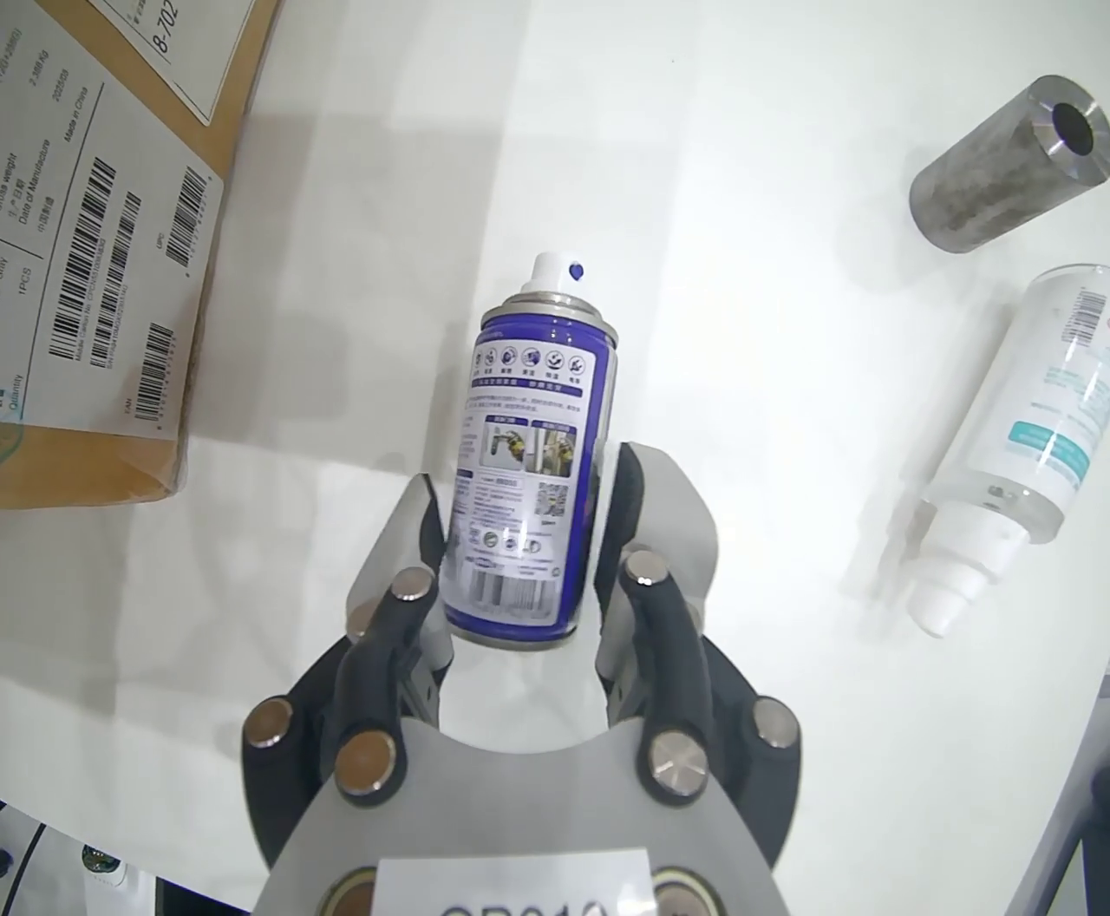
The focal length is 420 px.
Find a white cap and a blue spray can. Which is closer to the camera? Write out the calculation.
White cap: pixel (969, 548), depth ≈ 12.9 cm
Blue spray can: pixel (533, 451), depth ≈ 10.8 cm
Comparison: 10.8 < 12.9
Answer: blue spray can
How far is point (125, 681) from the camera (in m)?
0.162
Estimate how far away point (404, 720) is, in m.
0.065
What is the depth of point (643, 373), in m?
0.161
